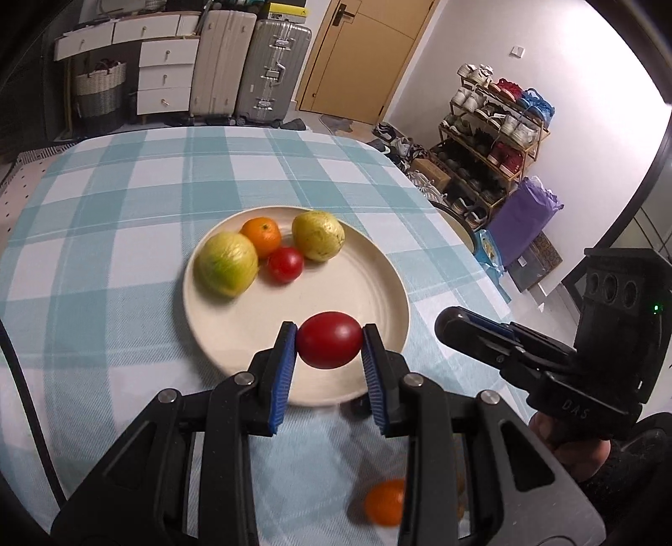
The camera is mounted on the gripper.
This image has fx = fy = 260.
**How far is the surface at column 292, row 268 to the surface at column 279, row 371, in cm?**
14.3

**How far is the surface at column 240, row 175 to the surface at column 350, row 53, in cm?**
212.8

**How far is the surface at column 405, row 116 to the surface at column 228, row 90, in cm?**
166.7

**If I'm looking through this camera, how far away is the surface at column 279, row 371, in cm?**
8.5

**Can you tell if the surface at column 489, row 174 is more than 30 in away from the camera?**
Yep

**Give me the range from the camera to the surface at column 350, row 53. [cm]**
164.8

